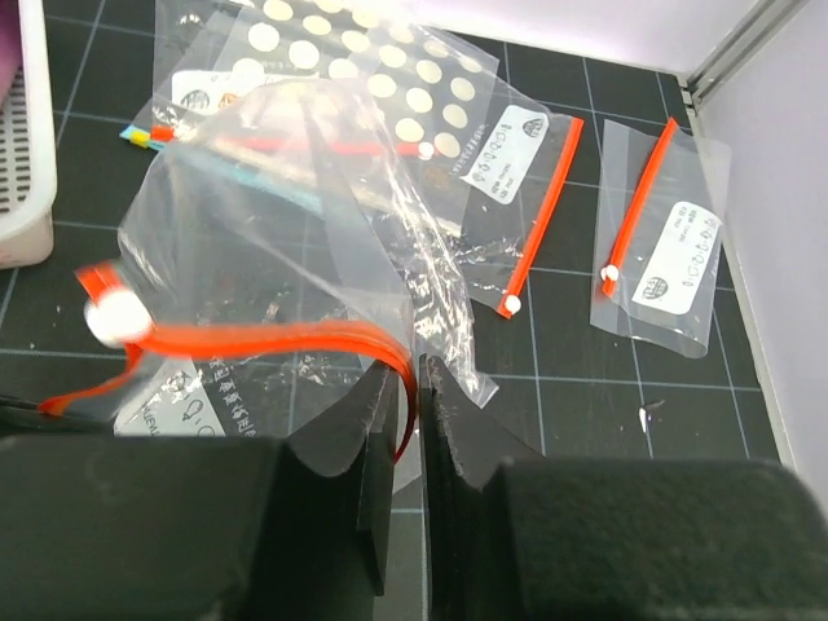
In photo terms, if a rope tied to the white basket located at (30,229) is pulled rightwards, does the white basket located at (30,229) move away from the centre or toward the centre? toward the centre
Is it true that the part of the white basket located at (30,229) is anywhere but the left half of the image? no
